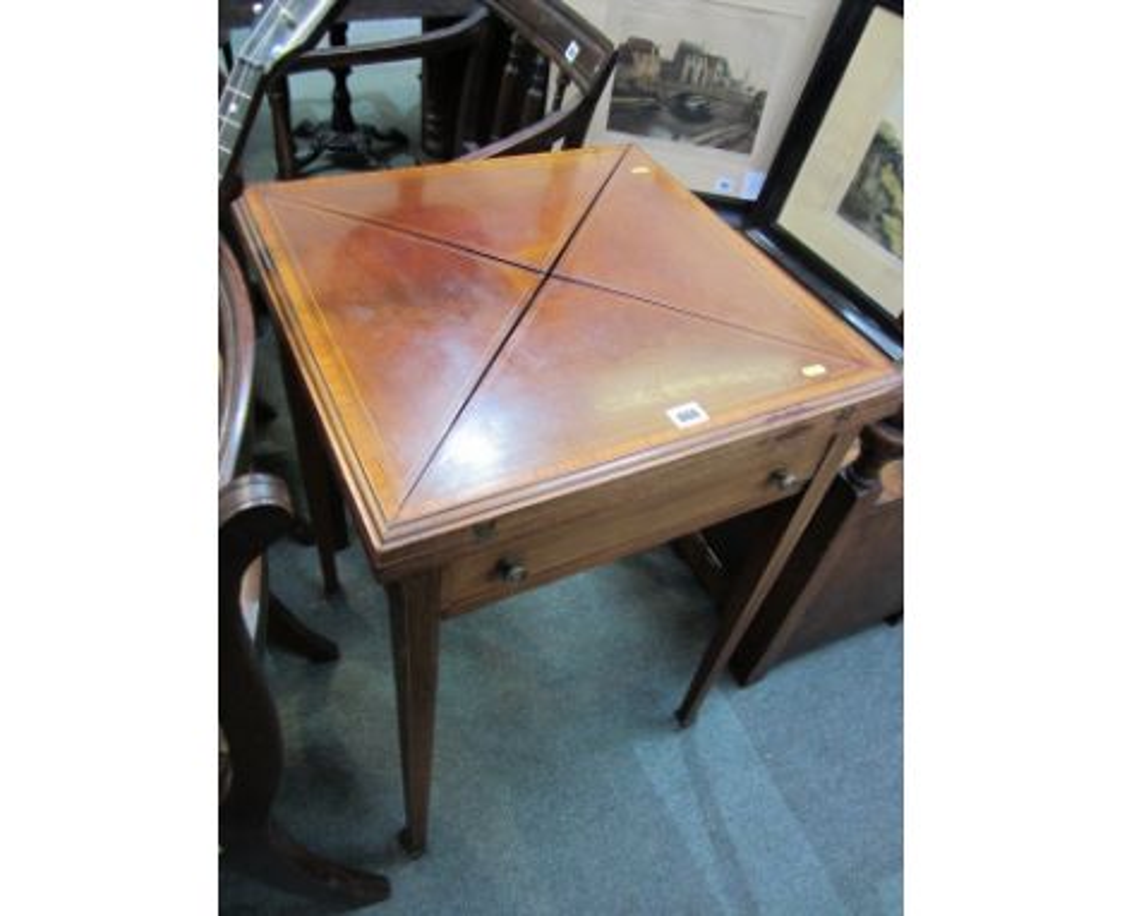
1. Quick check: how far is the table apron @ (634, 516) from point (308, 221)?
about 49.7 cm
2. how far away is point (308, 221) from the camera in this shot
about 100.2 cm
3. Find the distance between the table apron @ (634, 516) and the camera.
about 89.1 cm
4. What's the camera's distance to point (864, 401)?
about 90.9 cm
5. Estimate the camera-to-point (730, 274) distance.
about 104.2 cm
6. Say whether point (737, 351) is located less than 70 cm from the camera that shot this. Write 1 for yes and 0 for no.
0
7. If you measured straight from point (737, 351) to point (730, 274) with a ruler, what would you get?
about 15.2 cm
